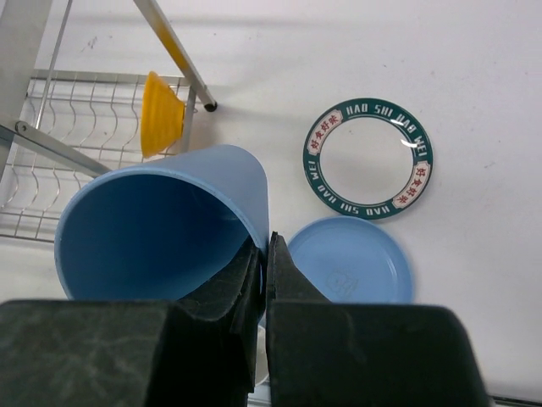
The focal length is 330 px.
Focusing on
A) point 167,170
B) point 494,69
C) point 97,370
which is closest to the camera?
point 97,370

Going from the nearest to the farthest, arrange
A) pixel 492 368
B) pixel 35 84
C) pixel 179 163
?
1. pixel 179 163
2. pixel 492 368
3. pixel 35 84

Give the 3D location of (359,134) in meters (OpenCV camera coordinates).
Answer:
(0.135, -0.111, 0.549)

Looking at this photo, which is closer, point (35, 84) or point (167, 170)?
point (167, 170)

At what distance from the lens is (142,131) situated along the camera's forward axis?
1.454ft

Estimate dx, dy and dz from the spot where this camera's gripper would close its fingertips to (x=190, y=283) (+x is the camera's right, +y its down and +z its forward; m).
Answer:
(-0.044, 0.027, 0.037)

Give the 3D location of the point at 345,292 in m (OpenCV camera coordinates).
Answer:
(0.101, 0.136, 0.502)

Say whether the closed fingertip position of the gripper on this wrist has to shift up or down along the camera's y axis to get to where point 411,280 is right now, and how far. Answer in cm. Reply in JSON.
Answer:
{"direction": "down", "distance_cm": 9.4}

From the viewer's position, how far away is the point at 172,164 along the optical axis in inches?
5.29

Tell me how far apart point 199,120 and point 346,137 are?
25.9 centimetres

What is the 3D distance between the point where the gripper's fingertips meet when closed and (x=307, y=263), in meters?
0.377

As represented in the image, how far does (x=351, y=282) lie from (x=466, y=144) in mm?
291

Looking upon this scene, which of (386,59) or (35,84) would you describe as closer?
(386,59)

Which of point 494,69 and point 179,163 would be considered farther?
point 494,69

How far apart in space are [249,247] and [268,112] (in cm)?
48.8

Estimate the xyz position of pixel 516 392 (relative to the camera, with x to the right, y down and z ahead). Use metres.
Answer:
(0.331, 0.264, 0.458)

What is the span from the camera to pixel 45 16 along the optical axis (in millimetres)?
229

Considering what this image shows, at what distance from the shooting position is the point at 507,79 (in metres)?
0.550

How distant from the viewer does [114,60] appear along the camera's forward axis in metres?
0.632

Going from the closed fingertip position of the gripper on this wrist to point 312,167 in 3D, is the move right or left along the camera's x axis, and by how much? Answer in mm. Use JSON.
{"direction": "right", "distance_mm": 62}

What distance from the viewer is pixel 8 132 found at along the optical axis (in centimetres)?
20.6

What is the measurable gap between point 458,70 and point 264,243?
0.587 metres

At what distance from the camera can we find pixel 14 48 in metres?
0.206

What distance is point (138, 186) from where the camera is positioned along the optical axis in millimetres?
170

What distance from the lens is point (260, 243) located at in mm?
124

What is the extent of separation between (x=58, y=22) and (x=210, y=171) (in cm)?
75.3

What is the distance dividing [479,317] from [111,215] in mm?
522
